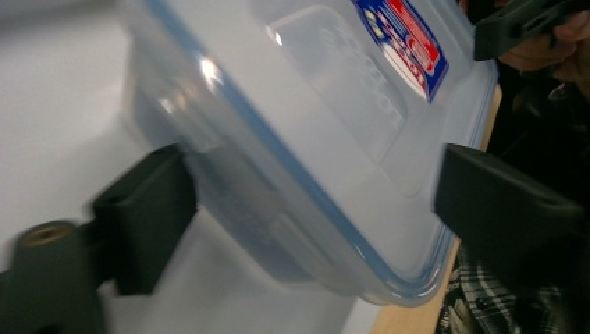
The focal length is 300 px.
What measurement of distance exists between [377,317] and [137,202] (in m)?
0.146

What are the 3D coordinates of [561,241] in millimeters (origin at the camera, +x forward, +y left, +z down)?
(71, -63, 18)

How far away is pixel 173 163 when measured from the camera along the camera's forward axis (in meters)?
0.082

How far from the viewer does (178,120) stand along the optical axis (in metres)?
0.081

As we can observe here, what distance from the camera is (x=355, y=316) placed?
151mm

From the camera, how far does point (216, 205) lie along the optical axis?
10.7 centimetres

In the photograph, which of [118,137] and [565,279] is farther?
[118,137]

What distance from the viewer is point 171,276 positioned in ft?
0.372

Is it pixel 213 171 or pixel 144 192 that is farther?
pixel 213 171

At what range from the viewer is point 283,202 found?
0.270 feet

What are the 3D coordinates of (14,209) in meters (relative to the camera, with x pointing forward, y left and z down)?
(0.096, 0.090, 0.014)

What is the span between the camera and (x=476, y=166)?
0.089m

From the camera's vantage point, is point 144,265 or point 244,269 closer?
point 144,265

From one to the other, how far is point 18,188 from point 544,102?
18.39 inches

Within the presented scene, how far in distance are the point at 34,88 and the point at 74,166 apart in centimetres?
3.3

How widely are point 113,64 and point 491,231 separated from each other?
0.508 feet

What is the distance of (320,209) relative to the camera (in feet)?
0.283
